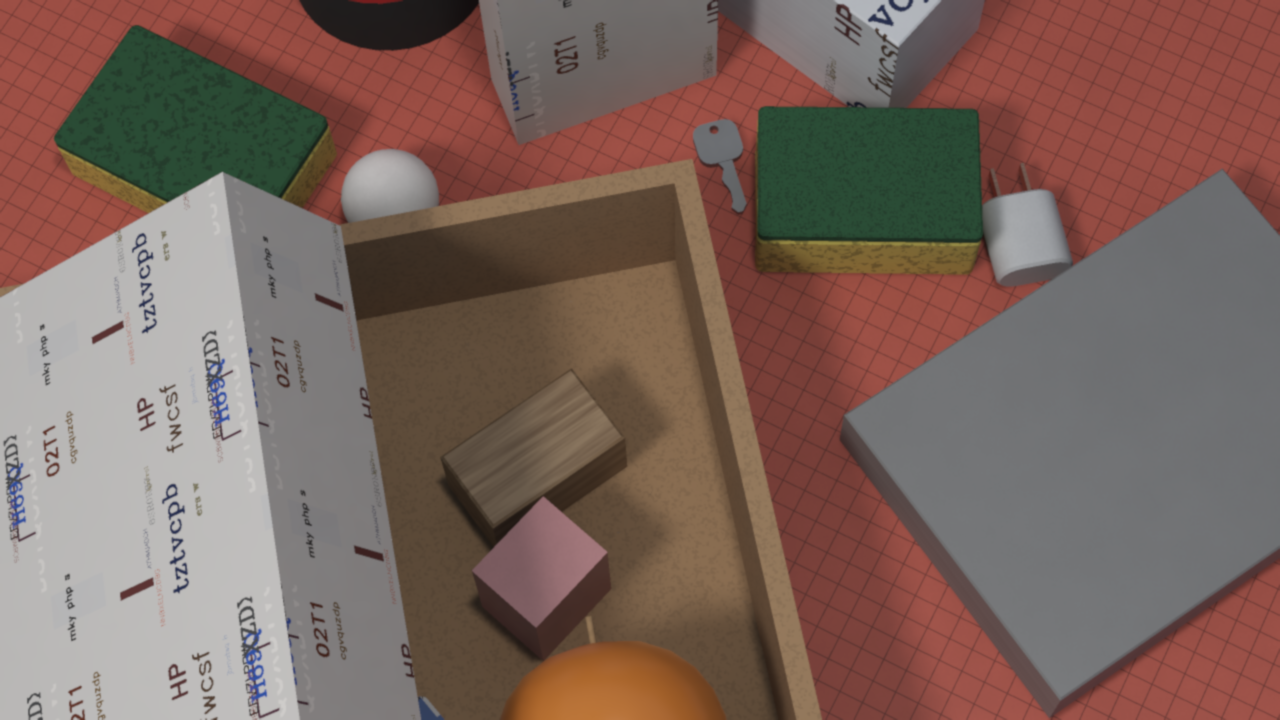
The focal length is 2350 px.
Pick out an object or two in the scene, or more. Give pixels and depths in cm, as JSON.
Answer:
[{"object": "block", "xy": [535, 456], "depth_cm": 89.8}, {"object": "ball", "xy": [387, 186], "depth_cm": 94.2}]

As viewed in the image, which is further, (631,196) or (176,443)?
(631,196)

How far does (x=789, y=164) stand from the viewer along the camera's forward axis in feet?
3.096

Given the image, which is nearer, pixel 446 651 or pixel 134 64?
pixel 446 651

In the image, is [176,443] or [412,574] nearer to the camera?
[176,443]

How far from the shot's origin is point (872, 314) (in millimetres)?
960

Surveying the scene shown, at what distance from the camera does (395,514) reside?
0.929m

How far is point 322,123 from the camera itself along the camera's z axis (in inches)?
37.81

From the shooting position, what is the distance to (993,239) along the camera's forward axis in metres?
0.954

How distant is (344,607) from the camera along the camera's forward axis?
74.9cm

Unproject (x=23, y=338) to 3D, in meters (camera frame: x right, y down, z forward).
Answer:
(-0.216, -0.008, 0.822)

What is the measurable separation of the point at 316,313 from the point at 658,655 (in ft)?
0.549

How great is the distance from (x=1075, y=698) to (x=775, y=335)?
0.618ft

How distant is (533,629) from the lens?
86.7 cm

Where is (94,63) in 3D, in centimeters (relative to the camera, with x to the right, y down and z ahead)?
(-23.4, -12.7, 101.0)

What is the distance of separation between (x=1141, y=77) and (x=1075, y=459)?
190 millimetres

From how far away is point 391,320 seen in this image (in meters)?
0.959

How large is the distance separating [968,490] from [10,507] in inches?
13.93
